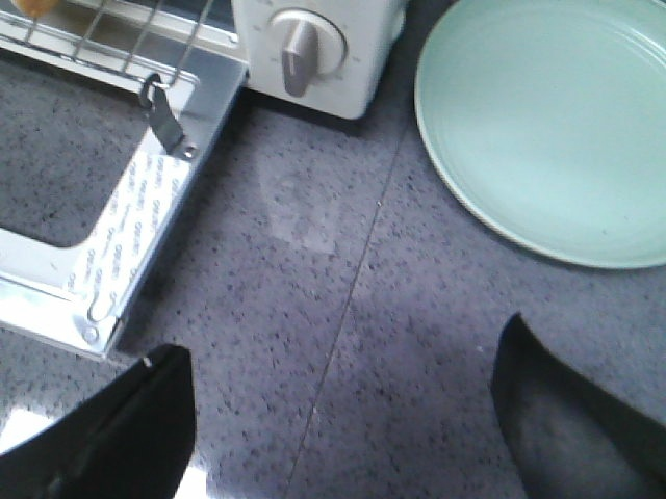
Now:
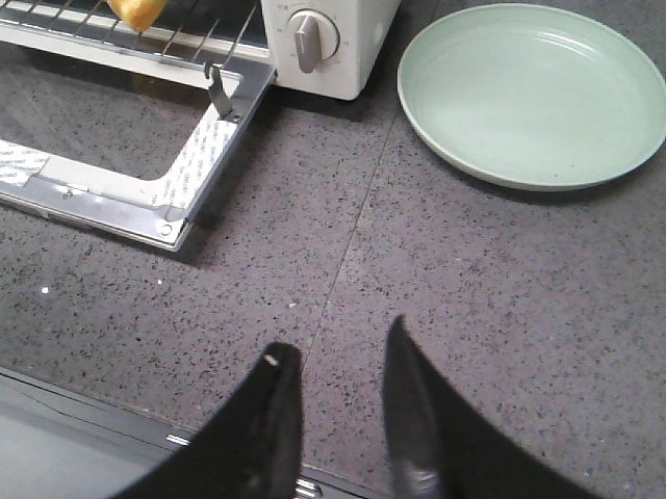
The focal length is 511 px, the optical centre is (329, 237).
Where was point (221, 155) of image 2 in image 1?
[167, 215]
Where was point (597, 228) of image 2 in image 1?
[648, 307]
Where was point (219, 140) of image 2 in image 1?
[164, 190]
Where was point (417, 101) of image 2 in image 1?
[433, 112]
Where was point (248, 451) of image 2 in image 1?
on the gripper
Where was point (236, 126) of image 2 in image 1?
[190, 166]
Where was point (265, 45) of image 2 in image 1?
[232, 28]
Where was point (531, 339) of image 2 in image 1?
hidden
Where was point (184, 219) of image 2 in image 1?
[116, 319]
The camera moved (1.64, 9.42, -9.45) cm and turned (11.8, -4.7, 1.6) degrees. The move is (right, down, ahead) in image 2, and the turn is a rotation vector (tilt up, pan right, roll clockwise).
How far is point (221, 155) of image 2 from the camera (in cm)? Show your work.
Match in image 1: (167, 215)
Lens distortion: small
Without the rotation = (167, 215) rotated by (-11.8, 4.7, -1.6) degrees = (211, 324)
Parallax in y = 324 - 155 = 169 px
Pixels from centre = 324 - 237 = 87 px
Depth = (focal length * move down - pixels from centre * move ahead) / parallax = (511 * 9.42 - 87 * (-9.45)) / 169 = (4813.62 - (-822.15)) / 169 = 5635.77 / 169 = 33.3 cm
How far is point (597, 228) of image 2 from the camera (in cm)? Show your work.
Match in image 1: (648, 307)
Lens distortion: small
Without the rotation = (648, 307) rotated by (-11.8, 4.7, -1.6) degrees = (732, 416)
Parallax in y = 416 - 228 = 188 px
Pixels from centre = 416 - 237 = 179 px
Depth = (focal length * move down - pixels from centre * move ahead) / parallax = (511 * 9.42 - 179 * (-9.45)) / 188 = (4813.62 - (-1691.55)) / 188 = 6505.17 / 188 = 34.6 cm
